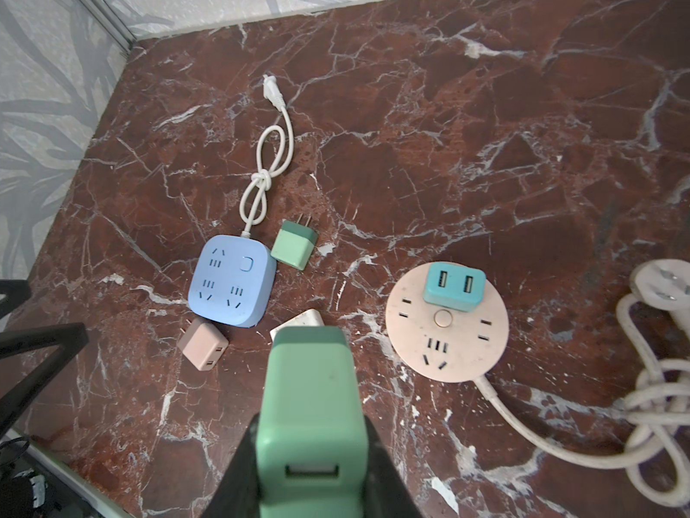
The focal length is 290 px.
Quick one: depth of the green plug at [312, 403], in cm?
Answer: Somewhere near 7.1 centimetres.
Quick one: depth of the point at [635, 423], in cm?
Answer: Somewhere near 23.5 centimetres.
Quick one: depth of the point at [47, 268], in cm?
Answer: Somewhere near 45.2 centimetres.
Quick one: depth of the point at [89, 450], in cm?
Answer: Somewhere near 33.9 centimetres.
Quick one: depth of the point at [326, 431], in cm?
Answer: Somewhere near 6.6 centimetres.
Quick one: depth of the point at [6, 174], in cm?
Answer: Somewhere near 46.7 centimetres.
